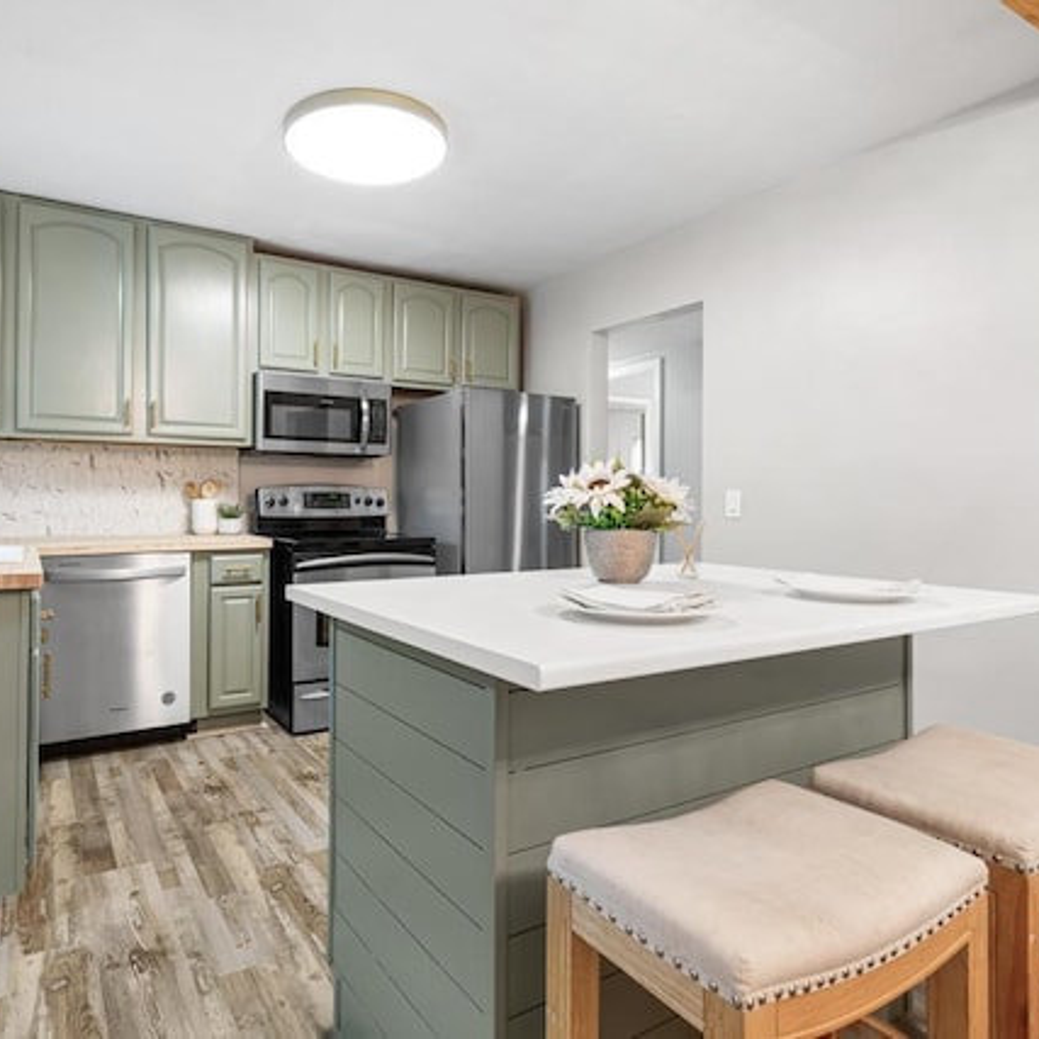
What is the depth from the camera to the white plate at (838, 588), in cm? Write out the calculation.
Opposite edges: (776, 582), (918, 592)
Actual span across the line of sight ≈ 29.1 cm
Span in the image = sqrt((918 - 776)^2 + (592 - 582)^2) = 142 px
Focal length ≈ 740 px
Distance = focal length * actual span / span in the image = 740 * 29.1 / 142 = 151.6 cm
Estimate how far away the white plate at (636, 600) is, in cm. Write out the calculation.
Opposite edges: (561, 594), (708, 606)
Actual span across the line of sight ≈ 25.4 cm
Span in the image = sqrt((708 - 561)^2 + (606 - 594)^2) = 147 px
Distance = focal length * actual span / span in the image = 740 * 25.4 / 147 = 127.9 cm
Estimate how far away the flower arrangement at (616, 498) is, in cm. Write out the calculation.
Opposite edges: (544, 495), (690, 495)
Actual span across the line of sight ≈ 30.2 cm
Span in the image = 690 - 544 = 146 px
Distance = focal length * actual span / span in the image = 740 * 30.2 / 146 = 153.1 cm
